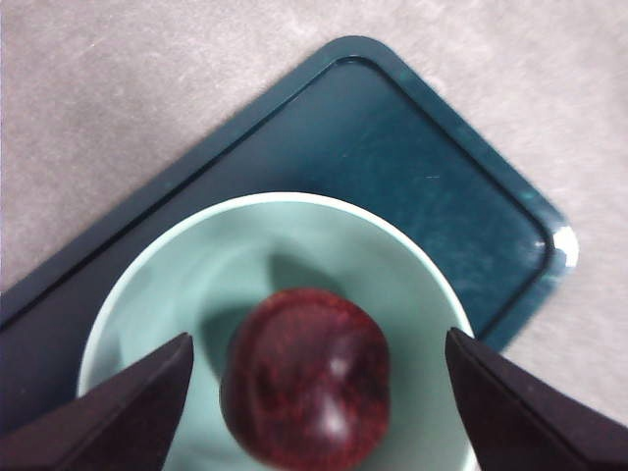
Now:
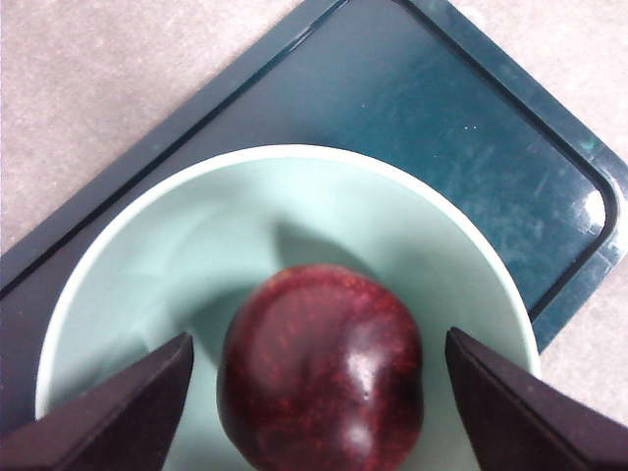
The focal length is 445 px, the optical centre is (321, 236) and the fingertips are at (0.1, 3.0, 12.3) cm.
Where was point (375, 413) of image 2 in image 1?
[351, 407]
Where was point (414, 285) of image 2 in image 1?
[385, 307]
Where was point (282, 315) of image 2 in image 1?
[279, 328]
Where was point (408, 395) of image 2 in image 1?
[377, 394]
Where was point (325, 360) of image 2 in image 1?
[313, 364]
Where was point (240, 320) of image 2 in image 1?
[244, 332]
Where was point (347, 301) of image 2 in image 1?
[331, 318]
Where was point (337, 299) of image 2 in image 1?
[323, 316]
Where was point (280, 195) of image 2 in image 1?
[276, 232]
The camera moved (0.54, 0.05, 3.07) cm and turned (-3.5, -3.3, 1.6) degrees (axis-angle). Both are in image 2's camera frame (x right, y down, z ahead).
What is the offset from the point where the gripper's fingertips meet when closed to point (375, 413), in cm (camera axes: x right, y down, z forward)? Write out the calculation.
Same point in image 1: (351, 407)
Lens distortion: small
With the camera's turn undone = (351, 407) rotated by (3.5, 3.3, -1.6) degrees = (380, 376)
Parallax in y = 376 - 413 = -37 px
Pixels from centre = 376 - 236 = 140 px
Depth = (focal length · move down - pixels from centre · move ahead) / parallax = (445 · 0.05 - 140 · 3.07) / (-37) = (22.25 - 429.8) / (-37) = -407.55 / (-37) = 11.0 cm
Right of the camera = (x - centre x) · depth / focal length = (375 - 321) · 11.0 / 445 = 1.3 cm
Down from the camera = (y - centre y) · depth / focal length = (413 - 236) · 11.0 / 445 = 4.4 cm
From the fingertips = (right, down, depth) - fingertips = (1.3, 4.4, 11.0) - (0.1, 3.0, 12.3) = (1.2, 1.4, -1.3) cm
Between the fingers? yes
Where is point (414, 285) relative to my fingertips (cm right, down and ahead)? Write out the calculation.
Same point in image 1: (385, 307)
Lens distortion: small
With the camera's turn undone = (385, 307) rotated by (3.5, 3.3, -1.6) degrees = (412, 278)
Parallax in y = 278 - 285 = -7 px, too small to triangulate
Depth by eye ≈ 14.7 cm
Right of the camera = (x - centre x) · depth / focal length = (414 - 321) · 14.7 / 445 = 3.1 cm
Down from the camera = (y - centre y) · depth / focal length = (285 - 236) · 14.7 / 445 = 1.6 cm
From the fingertips = (right, down, depth) - fingertips = (3.1, 1.6, 14.7) - (0.1, 3.0, 12.3) = (3.0, -1.4, 2.4) cm
Between the fingers? no
